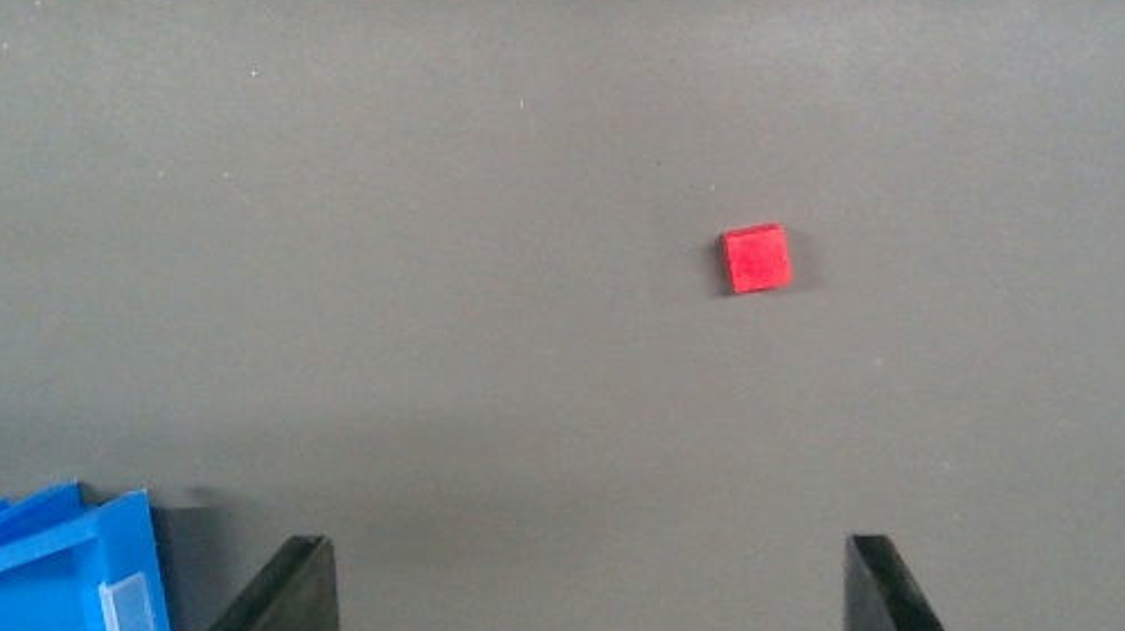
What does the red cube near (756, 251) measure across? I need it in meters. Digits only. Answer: 0.041
